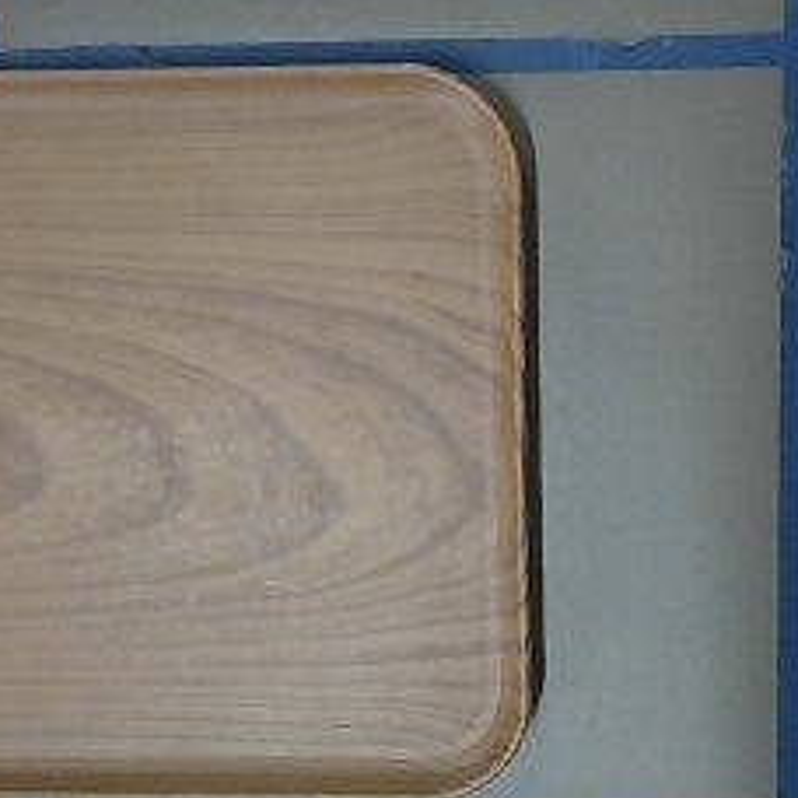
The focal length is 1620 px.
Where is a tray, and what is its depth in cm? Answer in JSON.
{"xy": [26, 439], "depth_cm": 50.1}
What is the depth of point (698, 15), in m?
0.471
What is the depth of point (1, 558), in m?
0.509
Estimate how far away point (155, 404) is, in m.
0.498
